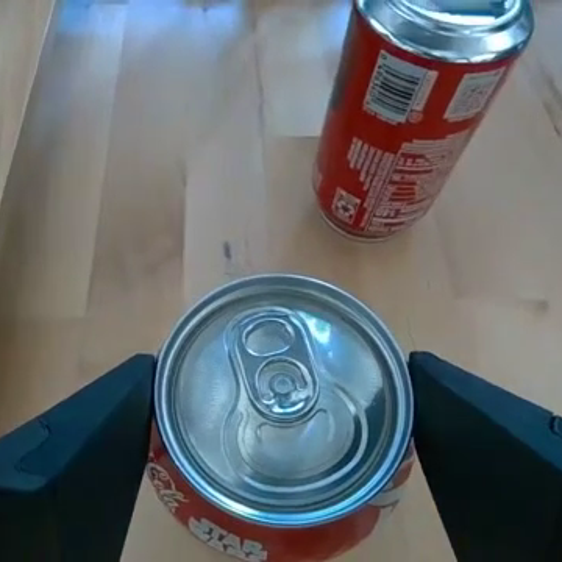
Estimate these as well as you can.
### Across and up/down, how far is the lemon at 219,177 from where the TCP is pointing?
I can't find the lemon in this picture.

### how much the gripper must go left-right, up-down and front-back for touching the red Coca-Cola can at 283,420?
right by 0.1 inches, then down by 0.1 inches, then back by 0.5 inches

